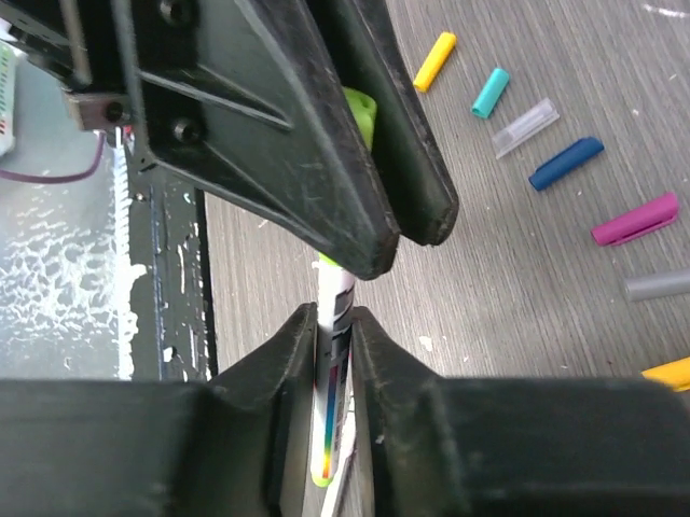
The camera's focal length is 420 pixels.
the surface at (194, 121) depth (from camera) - 0.119 metres.
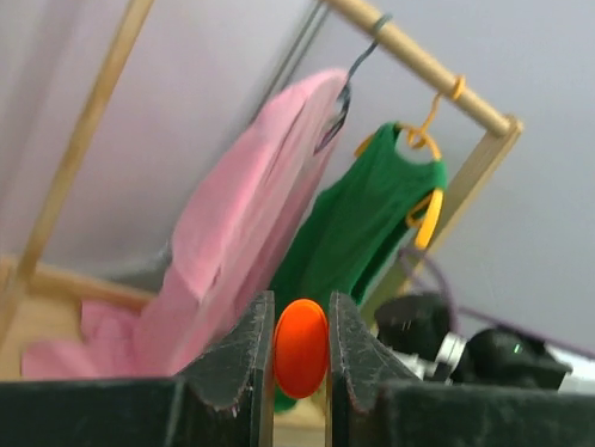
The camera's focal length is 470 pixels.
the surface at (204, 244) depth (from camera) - 0.410 metres.
